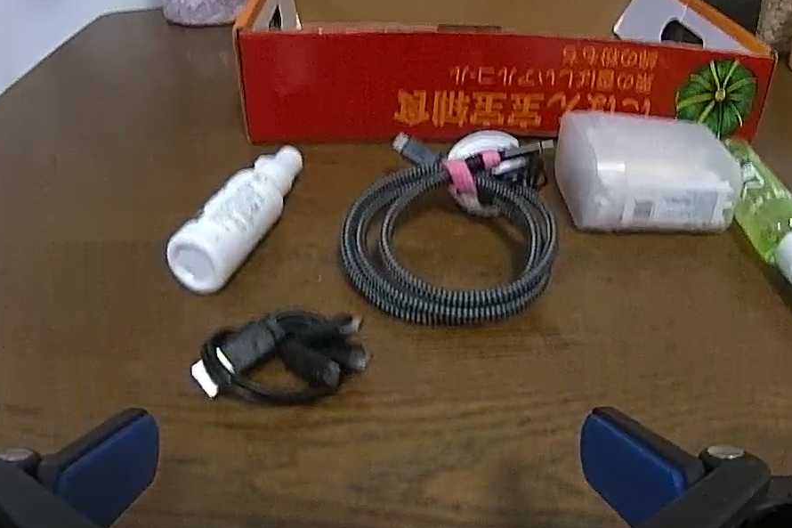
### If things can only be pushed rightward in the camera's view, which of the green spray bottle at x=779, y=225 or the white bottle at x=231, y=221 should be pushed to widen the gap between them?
the green spray bottle

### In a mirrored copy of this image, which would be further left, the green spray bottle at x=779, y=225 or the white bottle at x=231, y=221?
the green spray bottle

